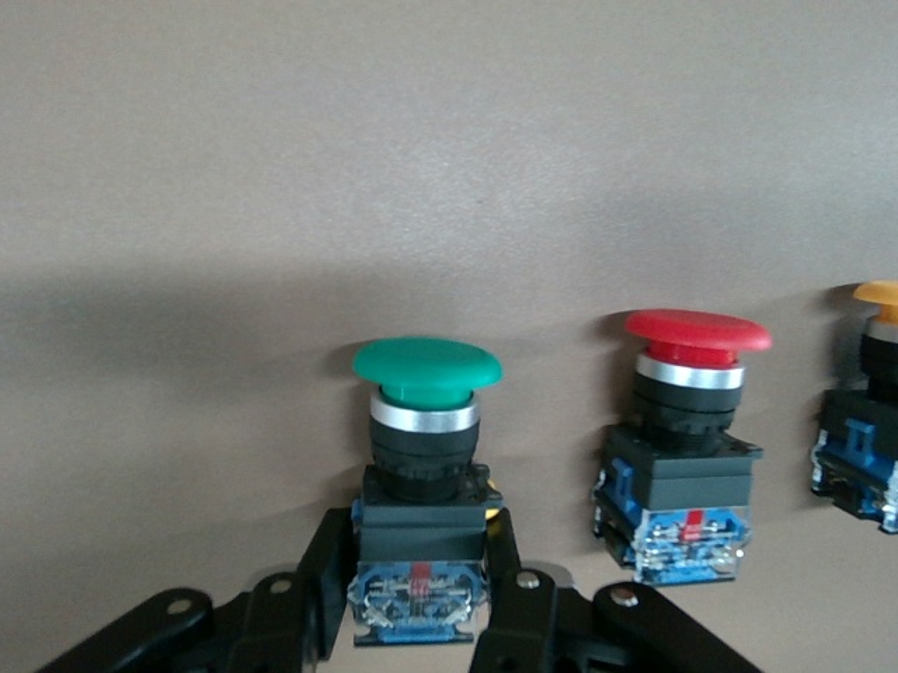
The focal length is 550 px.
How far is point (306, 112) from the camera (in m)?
0.14
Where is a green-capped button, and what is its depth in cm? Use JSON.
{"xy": [423, 372], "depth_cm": 13.0}
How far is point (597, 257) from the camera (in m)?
0.16
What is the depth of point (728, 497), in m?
0.15
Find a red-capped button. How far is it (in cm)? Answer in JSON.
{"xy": [696, 340], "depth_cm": 14.0}
